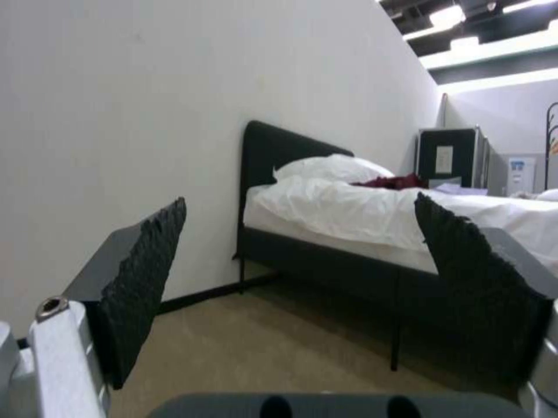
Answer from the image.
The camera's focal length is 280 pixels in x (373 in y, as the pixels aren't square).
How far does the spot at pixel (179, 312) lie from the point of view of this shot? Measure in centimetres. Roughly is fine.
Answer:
around 157 cm
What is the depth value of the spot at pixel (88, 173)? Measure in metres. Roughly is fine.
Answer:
around 1.22 m
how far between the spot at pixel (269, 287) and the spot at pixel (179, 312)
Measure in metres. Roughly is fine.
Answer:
around 0.68 m
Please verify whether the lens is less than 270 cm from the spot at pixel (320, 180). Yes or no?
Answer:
yes
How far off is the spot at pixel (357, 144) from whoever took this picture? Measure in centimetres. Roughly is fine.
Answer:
around 308 cm
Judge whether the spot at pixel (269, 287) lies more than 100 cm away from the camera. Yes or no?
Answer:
yes
